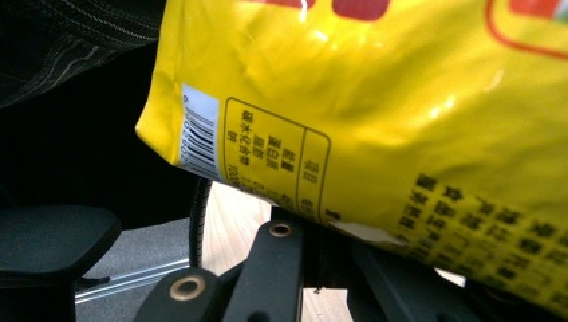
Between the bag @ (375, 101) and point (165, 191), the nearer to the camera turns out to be the bag @ (375, 101).
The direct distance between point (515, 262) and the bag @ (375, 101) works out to 4 cm.
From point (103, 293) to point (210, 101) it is 133 cm.
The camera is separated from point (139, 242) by 135 cm.
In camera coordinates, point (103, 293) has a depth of 110 cm.
